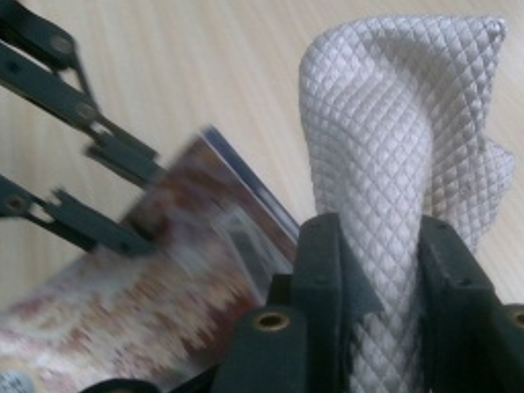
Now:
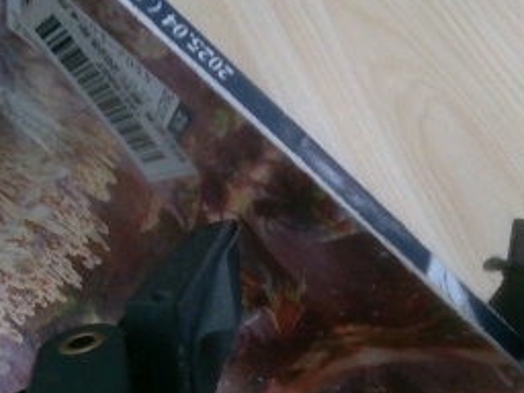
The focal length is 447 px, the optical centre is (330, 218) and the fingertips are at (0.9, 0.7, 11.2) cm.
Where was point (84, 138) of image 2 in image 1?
[224, 277]
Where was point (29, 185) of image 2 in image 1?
[166, 291]
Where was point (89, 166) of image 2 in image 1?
[217, 289]
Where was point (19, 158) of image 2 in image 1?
[164, 275]
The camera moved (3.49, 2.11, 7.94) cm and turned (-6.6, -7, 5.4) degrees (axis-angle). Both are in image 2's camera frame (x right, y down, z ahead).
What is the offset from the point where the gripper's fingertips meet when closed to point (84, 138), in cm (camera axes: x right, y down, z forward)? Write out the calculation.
Match in image 1: (224, 277)
Lens distortion: small
With the camera's turn undone = (224, 277) rotated by (6.6, 7, -5.4) degrees = (284, 231)
Parallax in x = 284 - 84 = 200 px
Pixels from centre = 284 - 330 = -46 px
Depth = (focal length · move right - pixels from centre · move ahead) / parallax = (447 · 3.49 - (-46) · 7.94) / 200 = (1560.03 - (-365.24)) / 200 = 1925.27 / 200 = 9.6 cm
Right of the camera = (x - centre x) · depth / focal length = (84 - 330) · 9.6 / 447 = -5.3 cm
Down from the camera = (y - centre y) · depth / focal length = (138 - 218) · 9.6 / 447 = -1.7 cm
From the fingertips = (right, down, depth) - fingertips = (-5.3, -1.7, 9.6) - (0.9, 0.7, 11.2) = (-6.2, -2.4, -1.6) cm
Between the fingers? no
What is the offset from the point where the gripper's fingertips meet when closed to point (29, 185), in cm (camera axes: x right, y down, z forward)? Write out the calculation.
Match in image 1: (166, 291)
Lens distortion: small
With the camera's turn undone = (166, 291) rotated by (6.6, 7, -5.4) degrees = (232, 249)
Parallax in x = 232 - 29 = 203 px
Pixels from centre = 232 - 330 = -98 px
Depth = (focal length · move right - pixels from centre · move ahead) / parallax = (447 · 3.49 - (-98) · 7.94) / 203 = (1560.03 - (-778.12)) / 203 = 2338.15 / 203 = 11.5 cm
Right of the camera = (x - centre x) · depth / focal length = (29 - 330) · 11.5 / 447 = -7.7 cm
Down from the camera = (y - centre y) · depth / focal length = (185 - 218) · 11.5 / 447 = -0.8 cm
From the fingertips = (right, down, depth) - fingertips = (-7.7, -0.8, 11.5) - (0.9, 0.7, 11.2) = (-8.6, -1.5, 0.3) cm
Between the fingers? no
